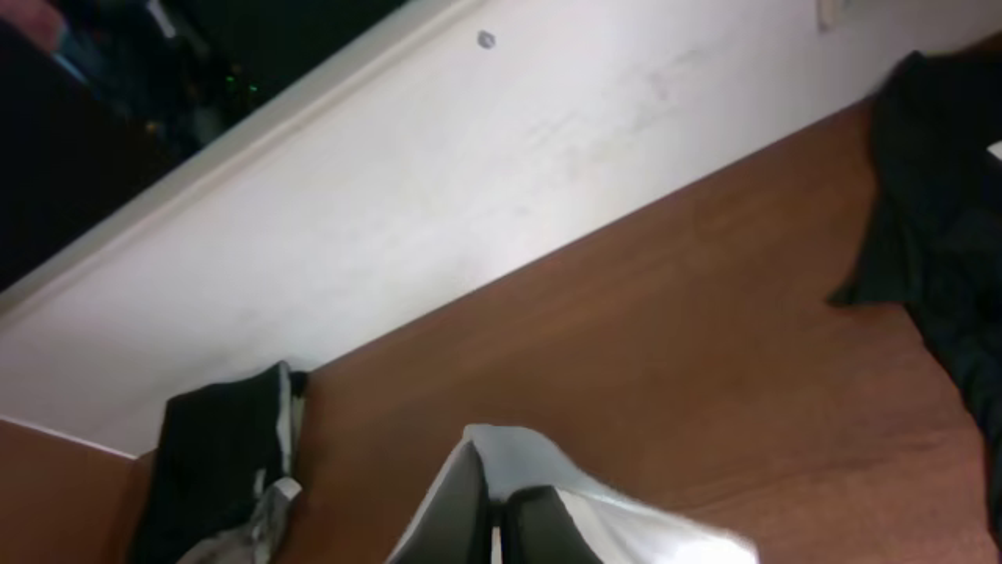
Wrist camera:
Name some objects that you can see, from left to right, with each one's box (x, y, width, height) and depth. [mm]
1. black cloth: [130, 363, 177, 201]; 811 mm
2. black cloth: [831, 53, 171, 489]; 511 mm

